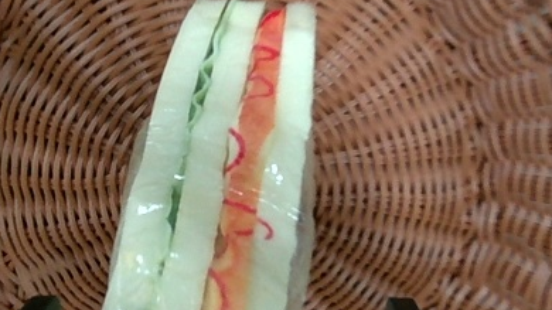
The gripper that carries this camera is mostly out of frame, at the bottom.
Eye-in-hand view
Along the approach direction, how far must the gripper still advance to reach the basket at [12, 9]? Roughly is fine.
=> about 8 cm
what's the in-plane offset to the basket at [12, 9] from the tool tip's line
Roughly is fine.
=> left by 9 cm and up by 9 cm
